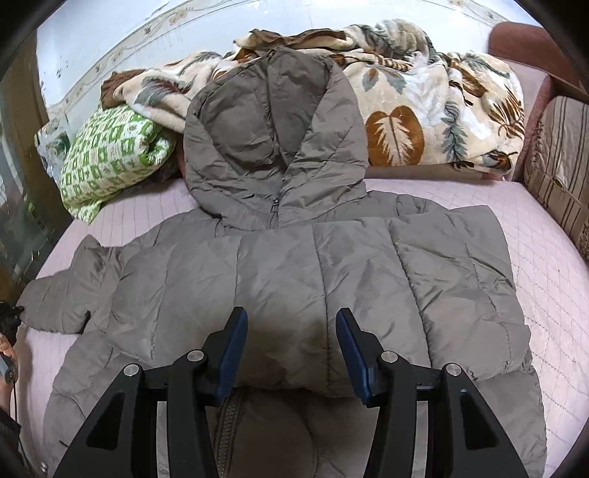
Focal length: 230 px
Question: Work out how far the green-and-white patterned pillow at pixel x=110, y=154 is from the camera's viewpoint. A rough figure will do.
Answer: 329 millimetres

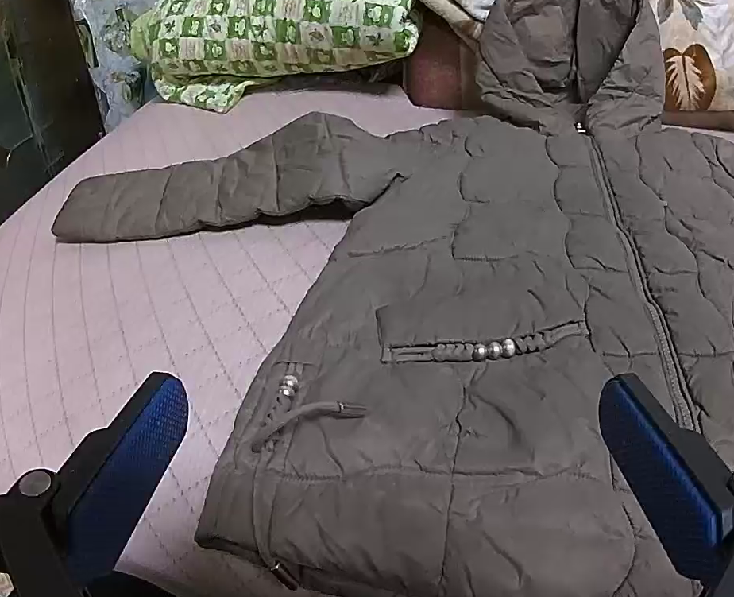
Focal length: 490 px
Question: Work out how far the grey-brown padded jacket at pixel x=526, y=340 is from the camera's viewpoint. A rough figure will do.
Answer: 307 millimetres

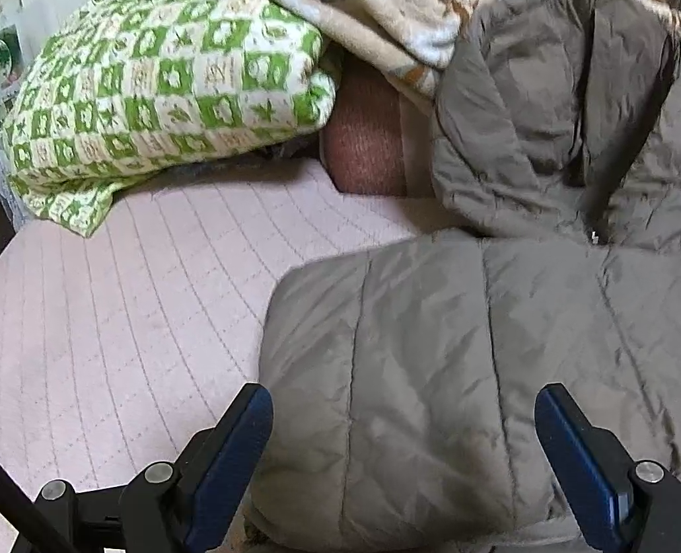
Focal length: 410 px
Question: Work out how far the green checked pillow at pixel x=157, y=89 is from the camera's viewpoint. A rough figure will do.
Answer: 344 millimetres

